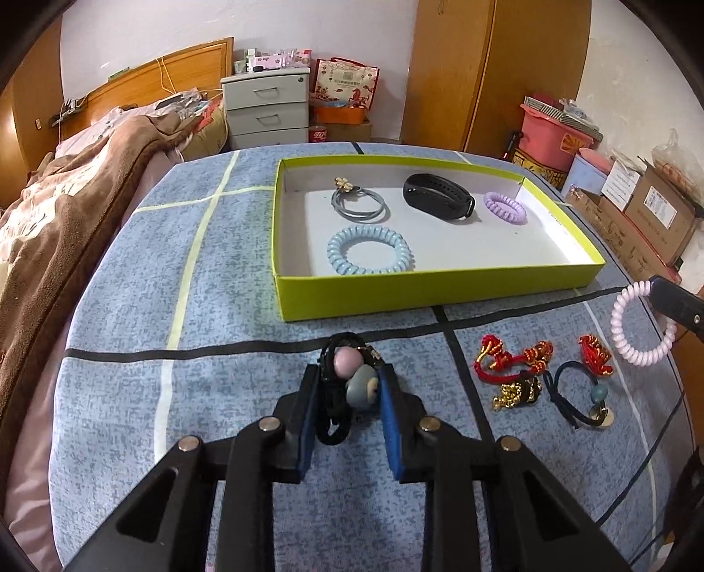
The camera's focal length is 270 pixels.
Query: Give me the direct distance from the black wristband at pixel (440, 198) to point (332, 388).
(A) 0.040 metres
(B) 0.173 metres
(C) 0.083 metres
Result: (B)
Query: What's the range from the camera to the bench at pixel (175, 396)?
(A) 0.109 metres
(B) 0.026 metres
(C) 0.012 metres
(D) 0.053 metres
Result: (A)
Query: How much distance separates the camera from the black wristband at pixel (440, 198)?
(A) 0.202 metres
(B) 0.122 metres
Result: (A)
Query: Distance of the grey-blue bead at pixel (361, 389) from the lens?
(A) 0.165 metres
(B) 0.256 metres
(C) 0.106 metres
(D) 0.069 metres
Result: (C)
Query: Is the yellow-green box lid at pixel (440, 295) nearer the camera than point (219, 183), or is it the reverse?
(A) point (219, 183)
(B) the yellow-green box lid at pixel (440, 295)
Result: (B)
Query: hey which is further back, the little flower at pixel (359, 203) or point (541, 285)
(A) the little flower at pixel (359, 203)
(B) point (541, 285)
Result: (A)
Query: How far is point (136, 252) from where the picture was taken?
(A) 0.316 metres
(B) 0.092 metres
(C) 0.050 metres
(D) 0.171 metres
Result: (D)
